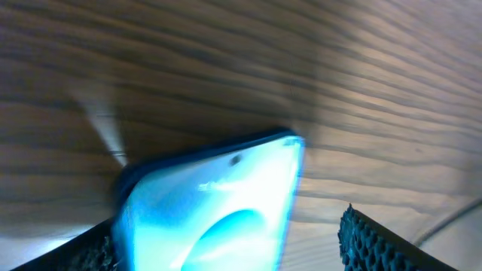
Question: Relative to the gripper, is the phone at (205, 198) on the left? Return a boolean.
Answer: True

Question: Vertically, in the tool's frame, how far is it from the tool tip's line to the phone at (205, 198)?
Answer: Up: 1.1 cm.

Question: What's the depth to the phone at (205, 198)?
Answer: 9.1 cm.

